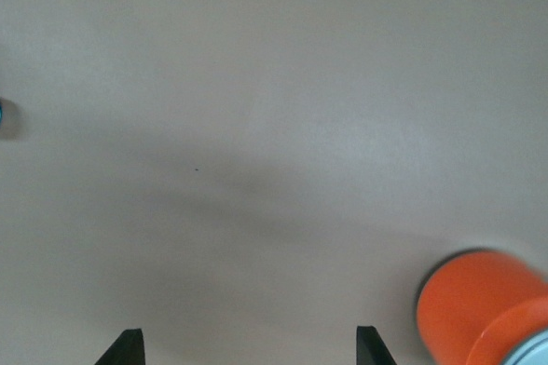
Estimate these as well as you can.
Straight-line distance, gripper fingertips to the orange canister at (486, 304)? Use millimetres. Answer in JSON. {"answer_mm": 326}
